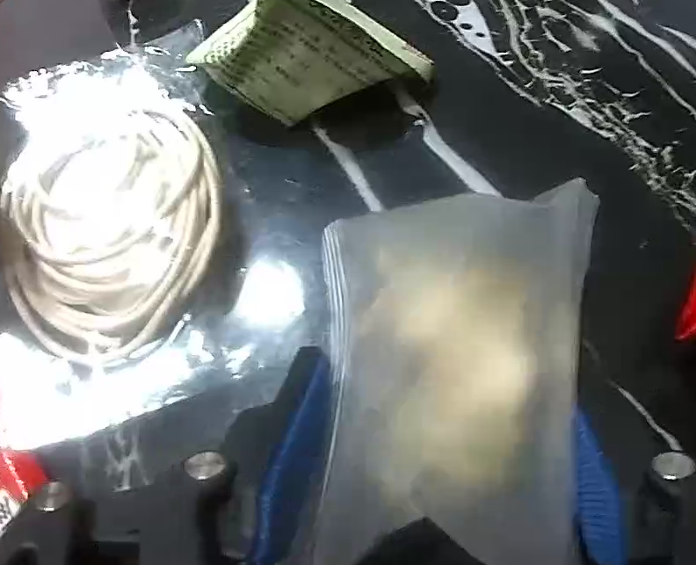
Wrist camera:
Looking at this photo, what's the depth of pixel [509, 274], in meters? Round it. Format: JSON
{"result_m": 0.11}
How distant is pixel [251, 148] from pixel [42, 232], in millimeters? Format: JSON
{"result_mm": 71}
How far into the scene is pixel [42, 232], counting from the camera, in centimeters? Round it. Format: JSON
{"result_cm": 13}
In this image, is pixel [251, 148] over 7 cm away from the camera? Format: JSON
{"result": true}
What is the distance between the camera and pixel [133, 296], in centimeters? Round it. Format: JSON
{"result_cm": 13}
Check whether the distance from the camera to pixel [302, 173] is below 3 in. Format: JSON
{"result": false}
